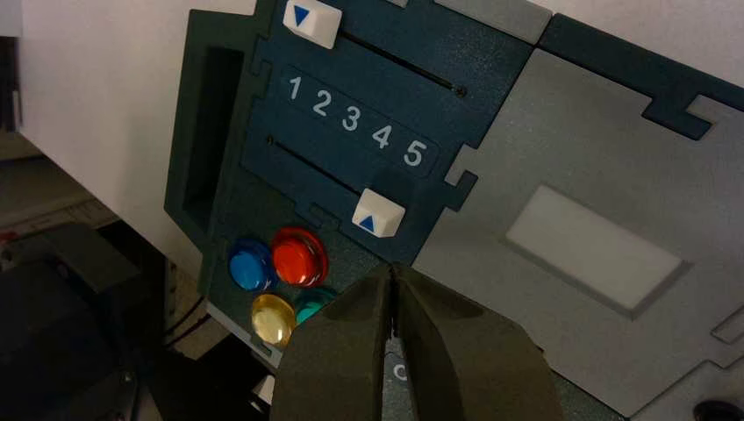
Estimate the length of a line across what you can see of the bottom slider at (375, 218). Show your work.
Physical size ≈ 1.6 cm
Endpoints: (368, 232), (387, 198)
Size in pixels = √((387 − 368)² + (232 − 198)²) = 39 px
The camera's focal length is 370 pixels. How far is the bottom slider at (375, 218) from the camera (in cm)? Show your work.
Distance = focal length × physical size / size in pixels = 370 × 1.6 / 39 = 15.2 cm
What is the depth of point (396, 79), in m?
0.140
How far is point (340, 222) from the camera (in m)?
0.172
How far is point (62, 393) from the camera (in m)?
0.234
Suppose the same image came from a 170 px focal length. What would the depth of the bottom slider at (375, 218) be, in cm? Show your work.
Distance = focal length × physical size / size in pixels = 170 × 1.6 / 39 = 7.0 cm
